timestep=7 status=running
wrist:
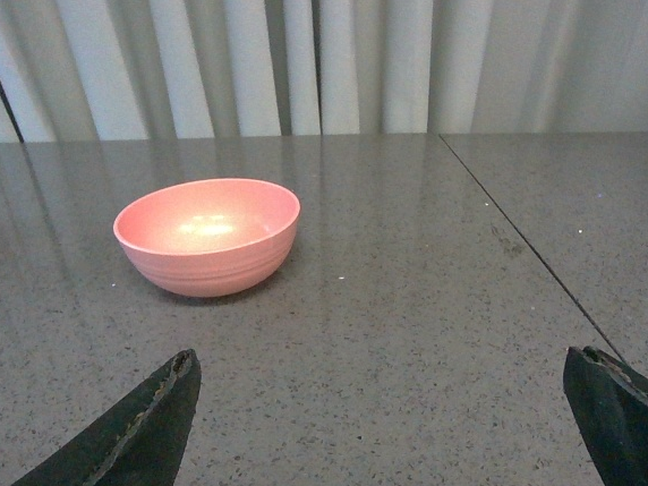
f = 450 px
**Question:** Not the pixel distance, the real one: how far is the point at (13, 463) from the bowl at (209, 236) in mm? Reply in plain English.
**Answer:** Around 222 millimetres, point to point.

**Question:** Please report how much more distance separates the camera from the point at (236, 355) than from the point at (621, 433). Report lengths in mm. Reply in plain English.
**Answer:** Around 203 millimetres deeper.

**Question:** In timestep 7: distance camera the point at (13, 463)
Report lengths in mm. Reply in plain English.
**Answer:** The camera is 220 millimetres from the point at (13, 463).

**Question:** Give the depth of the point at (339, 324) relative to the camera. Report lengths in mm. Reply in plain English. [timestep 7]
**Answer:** The camera is 308 millimetres from the point at (339, 324).

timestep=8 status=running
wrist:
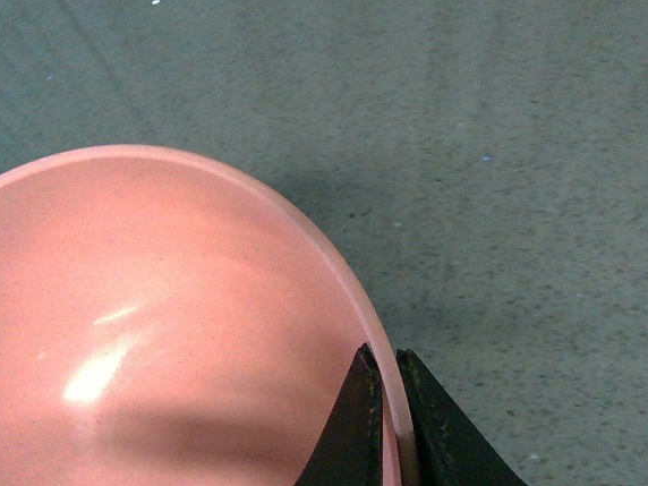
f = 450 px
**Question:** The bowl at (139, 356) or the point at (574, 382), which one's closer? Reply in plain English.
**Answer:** The bowl at (139, 356) sits closer.

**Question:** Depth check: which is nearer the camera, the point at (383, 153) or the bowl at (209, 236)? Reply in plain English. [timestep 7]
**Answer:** Closer: the bowl at (209, 236)

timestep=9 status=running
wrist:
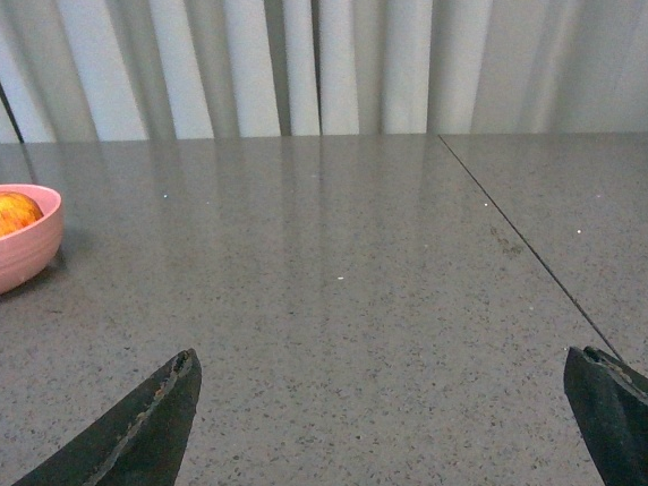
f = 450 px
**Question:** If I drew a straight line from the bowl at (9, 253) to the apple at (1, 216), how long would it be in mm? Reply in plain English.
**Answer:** I'd say 48 millimetres.

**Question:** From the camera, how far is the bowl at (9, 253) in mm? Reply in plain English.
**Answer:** Depth: 320 millimetres.

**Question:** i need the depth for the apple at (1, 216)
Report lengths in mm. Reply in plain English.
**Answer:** That's 349 millimetres.

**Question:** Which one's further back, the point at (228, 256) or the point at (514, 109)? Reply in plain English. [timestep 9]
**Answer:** The point at (514, 109) is farther.

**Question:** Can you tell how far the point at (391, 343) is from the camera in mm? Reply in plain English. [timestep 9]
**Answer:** It's about 288 millimetres away.

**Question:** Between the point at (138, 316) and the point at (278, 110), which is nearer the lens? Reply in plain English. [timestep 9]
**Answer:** The point at (138, 316), it seems.

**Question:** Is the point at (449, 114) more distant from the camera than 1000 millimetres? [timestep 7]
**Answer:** No

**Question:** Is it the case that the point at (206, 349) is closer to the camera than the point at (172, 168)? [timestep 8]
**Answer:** No

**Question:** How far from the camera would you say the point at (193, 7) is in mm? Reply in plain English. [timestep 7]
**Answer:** It's 641 millimetres away.

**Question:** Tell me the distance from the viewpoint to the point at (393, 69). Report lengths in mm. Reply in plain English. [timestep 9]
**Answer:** About 680 millimetres from the camera.

